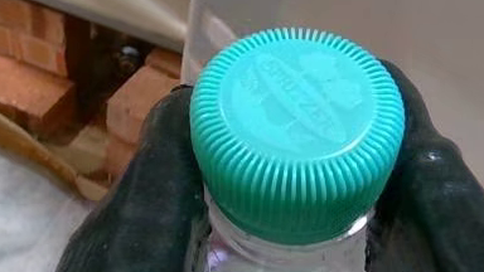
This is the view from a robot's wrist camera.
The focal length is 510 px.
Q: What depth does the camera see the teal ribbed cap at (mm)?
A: 72 mm
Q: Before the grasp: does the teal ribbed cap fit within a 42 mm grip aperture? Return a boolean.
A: true
